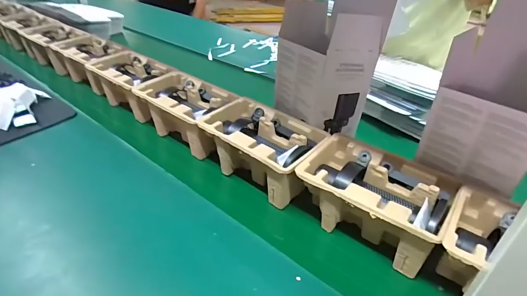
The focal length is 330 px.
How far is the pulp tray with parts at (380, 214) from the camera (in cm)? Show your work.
Endpoints: (301, 162), (442, 242)
Physical size ~ 26.7 cm
Size in pixels = sqrt((442 - 301)**2 + (242 - 162)**2) = 162 px
Distance = focal length * physical size / size in pixels = 330 * 26.7 / 162 = 54.4 cm
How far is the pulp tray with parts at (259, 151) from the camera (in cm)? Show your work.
Endpoints: (198, 121), (296, 166)
Physical size ~ 21.7 cm
Size in pixels = sqrt((296 - 198)**2 + (166 - 121)**2) = 108 px
Distance = focal length * physical size / size in pixels = 330 * 21.7 / 108 = 66.3 cm
